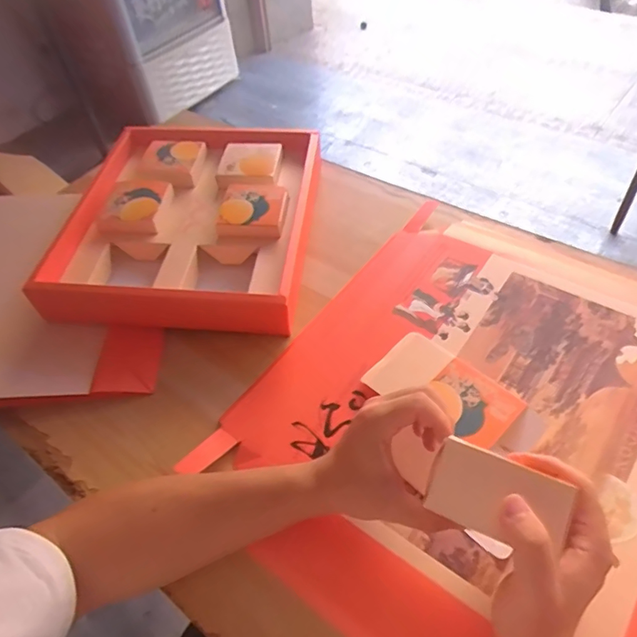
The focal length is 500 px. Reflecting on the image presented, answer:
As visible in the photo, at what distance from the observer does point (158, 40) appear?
84.00 inches

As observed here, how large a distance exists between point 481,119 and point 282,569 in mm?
2272

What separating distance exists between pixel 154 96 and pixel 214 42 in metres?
0.352

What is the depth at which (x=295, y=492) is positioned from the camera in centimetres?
42.4

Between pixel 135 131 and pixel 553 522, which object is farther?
pixel 135 131

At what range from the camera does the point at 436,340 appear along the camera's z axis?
1.859ft

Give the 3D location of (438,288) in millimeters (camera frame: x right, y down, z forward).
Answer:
(146, -37, 610)

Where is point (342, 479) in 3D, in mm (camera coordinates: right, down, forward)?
(20, 130, 405)

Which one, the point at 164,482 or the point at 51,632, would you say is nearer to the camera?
the point at 51,632

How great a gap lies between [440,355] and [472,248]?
0.552 feet

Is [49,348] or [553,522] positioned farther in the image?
[49,348]

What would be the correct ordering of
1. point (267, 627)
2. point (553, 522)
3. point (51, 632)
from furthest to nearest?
point (267, 627) → point (51, 632) → point (553, 522)

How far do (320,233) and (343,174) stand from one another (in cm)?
11.1

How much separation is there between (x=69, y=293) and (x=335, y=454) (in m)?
0.384

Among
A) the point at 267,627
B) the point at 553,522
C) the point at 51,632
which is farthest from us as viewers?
the point at 267,627

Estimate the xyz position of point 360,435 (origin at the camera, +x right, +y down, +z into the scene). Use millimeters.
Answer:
(33, 93, 398)

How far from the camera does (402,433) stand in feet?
1.466

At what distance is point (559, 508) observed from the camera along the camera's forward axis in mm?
317

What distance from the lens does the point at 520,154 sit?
2100 mm

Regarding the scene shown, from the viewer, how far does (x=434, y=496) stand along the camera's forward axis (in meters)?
0.341

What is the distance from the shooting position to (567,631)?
0.320 meters

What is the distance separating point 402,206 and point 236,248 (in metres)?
0.264

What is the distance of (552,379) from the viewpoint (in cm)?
51.6
